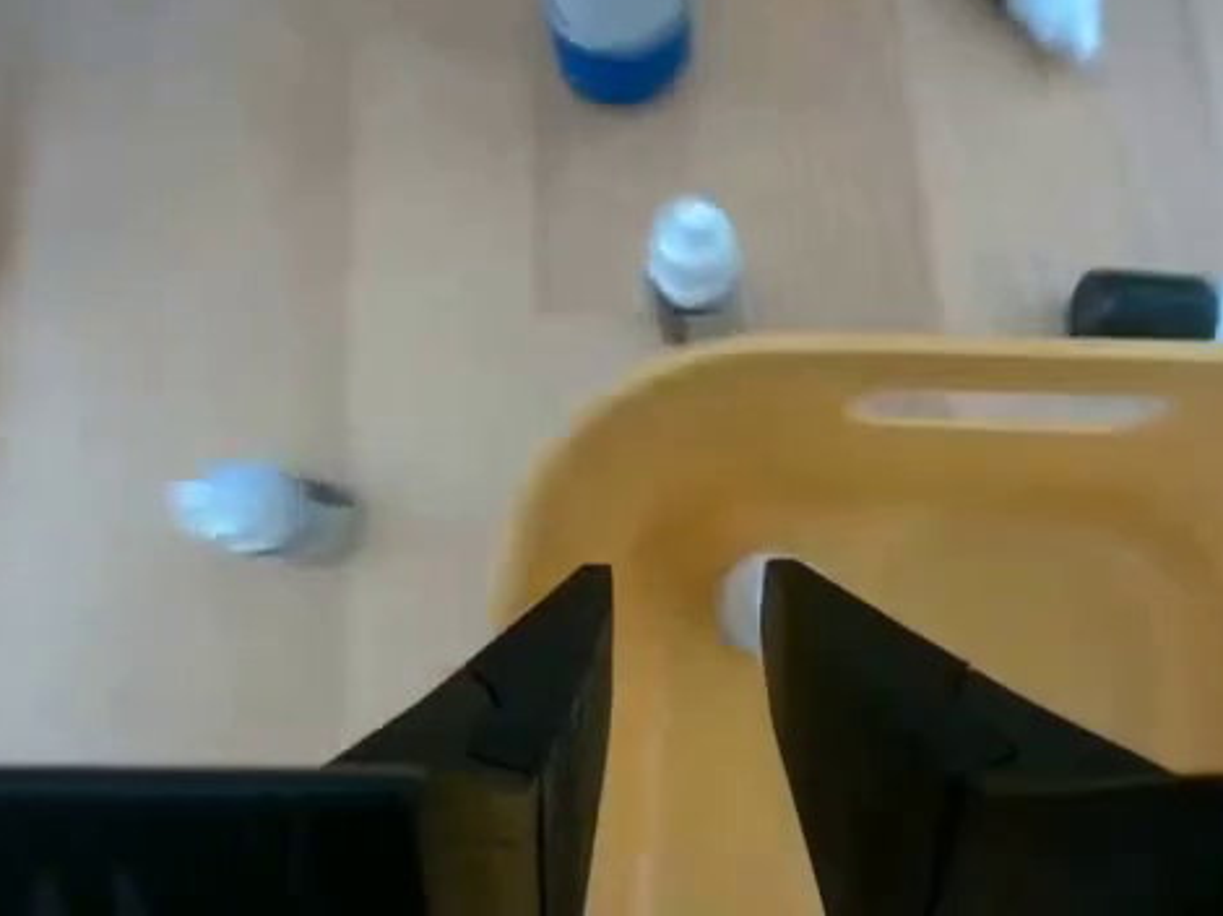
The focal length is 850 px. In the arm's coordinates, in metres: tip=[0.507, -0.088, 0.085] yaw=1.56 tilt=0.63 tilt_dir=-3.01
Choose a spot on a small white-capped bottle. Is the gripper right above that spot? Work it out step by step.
Small white-capped bottle: pixel (740, 599)
Spot straight below the gripper: (704, 639)
Offset right in the picture ~ 0.008 m
Offset up in the picture ~ 0.007 m
Picture right, in the arm's axes = (cos(yaw), sin(yaw)) = (cos(1.56), sin(1.56)) = (0.011, 1.000)
Picture up, in the arm's axes = (-sin(yaw), cos(yaw)) = (-1.000, 0.011)
Move = offset right * picture right + offset up * picture up = 0.008 * (0.011, 1.000) + 0.007 * (-1.000, 0.011) = (-0.007, 0.008) m
New position = tip + move = (0.507, -0.088) + (-0.007, 0.008) = (0.500, -0.080) m
Distance to move = sqrt((-0.007)**2 + 0.008**2) = 0.011 m
Lined up (within 0.02 m)? 0.011 < 0.02, so yes
